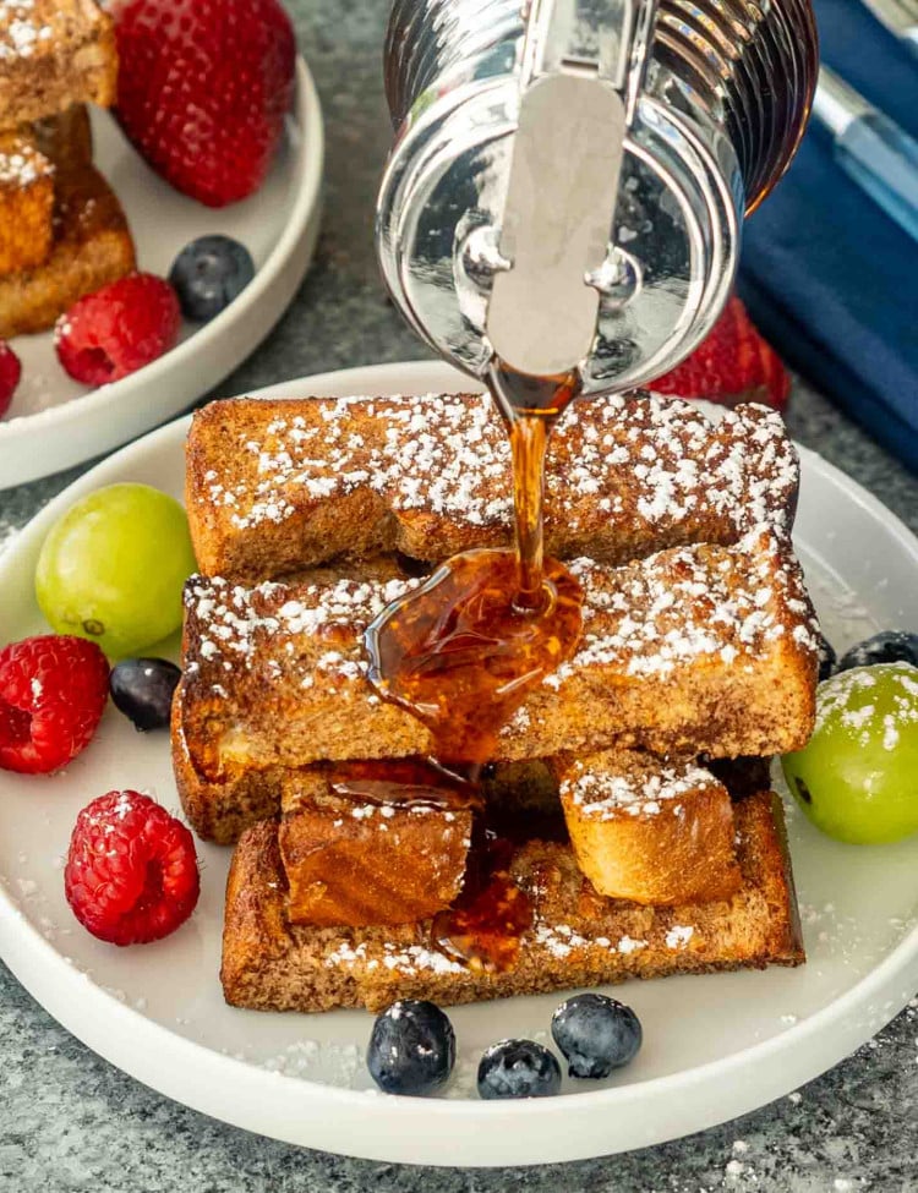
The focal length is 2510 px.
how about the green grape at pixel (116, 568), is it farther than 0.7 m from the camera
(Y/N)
N
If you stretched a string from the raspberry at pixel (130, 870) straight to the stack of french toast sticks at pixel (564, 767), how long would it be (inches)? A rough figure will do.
Around 3 in, point to point.
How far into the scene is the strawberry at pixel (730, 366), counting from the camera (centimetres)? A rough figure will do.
That's 48 cm.
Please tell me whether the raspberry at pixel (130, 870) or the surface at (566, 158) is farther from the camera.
It would be the raspberry at pixel (130, 870).
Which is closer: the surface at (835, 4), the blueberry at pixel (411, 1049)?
the blueberry at pixel (411, 1049)
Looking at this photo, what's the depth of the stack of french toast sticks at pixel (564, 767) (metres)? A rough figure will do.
I'd say 0.39 m.
